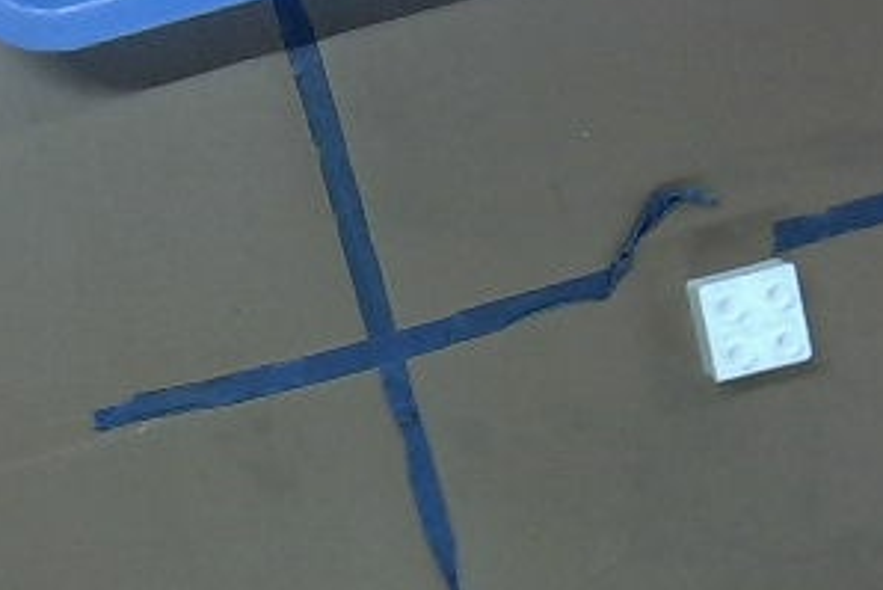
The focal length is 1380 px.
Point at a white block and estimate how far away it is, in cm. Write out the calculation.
Pixel: (748, 312)
Edge pixels: (696, 334), (802, 307)
Span in pixels = sqrt((802 - 696)^2 + (334 - 307)^2) = 109 px
Actual span: about 3.5 cm
Distance from the camera = focal length * actual span / span in pixels = 1380 * 3.5 / 109 = 44.3 cm
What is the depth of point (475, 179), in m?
0.46
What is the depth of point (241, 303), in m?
0.46
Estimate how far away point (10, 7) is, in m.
0.42
